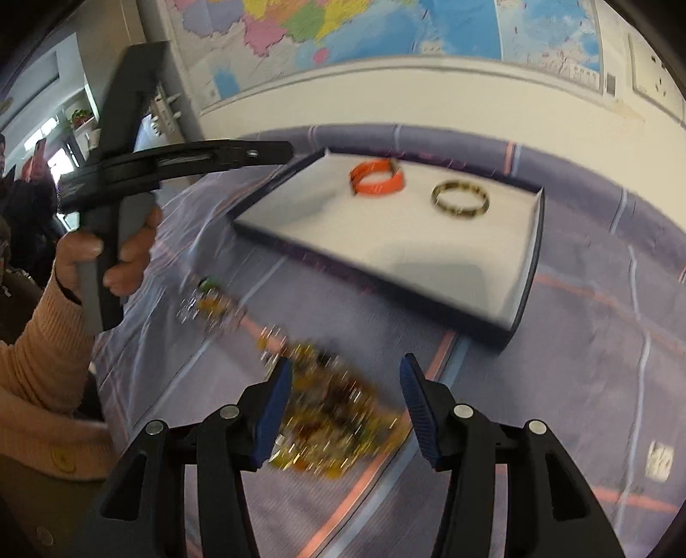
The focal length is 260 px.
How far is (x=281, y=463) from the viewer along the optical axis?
5.06 inches

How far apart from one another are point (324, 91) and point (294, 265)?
0.34 m

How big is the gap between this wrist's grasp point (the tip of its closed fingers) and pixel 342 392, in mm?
19

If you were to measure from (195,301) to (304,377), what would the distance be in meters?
0.16

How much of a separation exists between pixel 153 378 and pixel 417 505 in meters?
0.23

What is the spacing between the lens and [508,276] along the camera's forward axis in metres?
0.18

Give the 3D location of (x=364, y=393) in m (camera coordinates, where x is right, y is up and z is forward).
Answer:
(0.011, -0.052, 0.136)

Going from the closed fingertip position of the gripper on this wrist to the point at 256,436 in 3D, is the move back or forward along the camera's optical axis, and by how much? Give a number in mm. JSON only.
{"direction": "back", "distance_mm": 61}

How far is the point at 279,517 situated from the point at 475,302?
0.615 ft

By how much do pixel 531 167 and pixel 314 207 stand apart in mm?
274

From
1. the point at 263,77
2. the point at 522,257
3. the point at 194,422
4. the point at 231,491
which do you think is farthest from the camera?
the point at 263,77

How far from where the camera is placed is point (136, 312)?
0.24 m

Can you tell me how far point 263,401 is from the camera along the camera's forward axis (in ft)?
0.27

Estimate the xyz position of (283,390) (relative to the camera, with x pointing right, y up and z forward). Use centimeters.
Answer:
(-2.5, -3.8, 10.1)

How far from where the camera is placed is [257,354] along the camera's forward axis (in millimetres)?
181

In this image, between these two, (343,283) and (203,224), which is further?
(203,224)

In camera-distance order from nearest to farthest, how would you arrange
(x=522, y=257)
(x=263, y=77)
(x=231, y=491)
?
(x=231, y=491) < (x=522, y=257) < (x=263, y=77)

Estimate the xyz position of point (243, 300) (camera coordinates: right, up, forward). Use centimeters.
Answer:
(-8.8, -0.3, 21.9)

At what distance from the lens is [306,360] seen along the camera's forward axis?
0.16 m

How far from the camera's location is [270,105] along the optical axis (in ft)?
1.40

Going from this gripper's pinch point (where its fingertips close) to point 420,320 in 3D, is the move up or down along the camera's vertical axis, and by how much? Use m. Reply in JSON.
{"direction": "up", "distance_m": 0.021}

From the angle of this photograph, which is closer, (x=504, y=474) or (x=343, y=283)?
(x=504, y=474)

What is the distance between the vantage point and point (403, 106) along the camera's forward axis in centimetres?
30.1

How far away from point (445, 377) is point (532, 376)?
5.9 centimetres

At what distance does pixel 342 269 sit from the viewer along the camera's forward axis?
18.9cm

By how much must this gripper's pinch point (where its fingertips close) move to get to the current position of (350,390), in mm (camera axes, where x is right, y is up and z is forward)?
(2, -15, 10)
